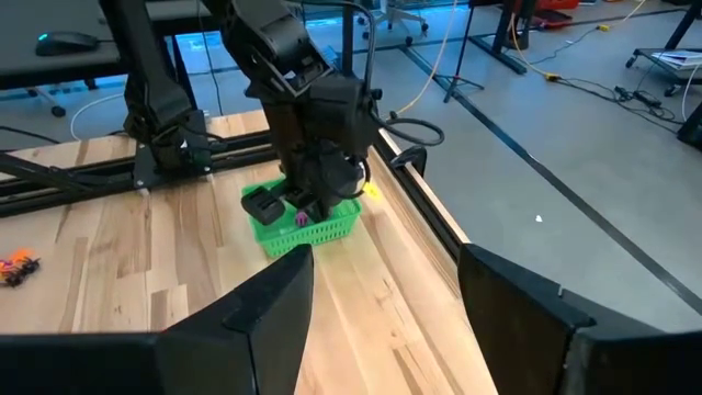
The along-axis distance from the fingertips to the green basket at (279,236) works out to 33.8 cm.
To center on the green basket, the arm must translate left.
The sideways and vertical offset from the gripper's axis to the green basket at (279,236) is 11.8 cm left and 16.4 cm down.
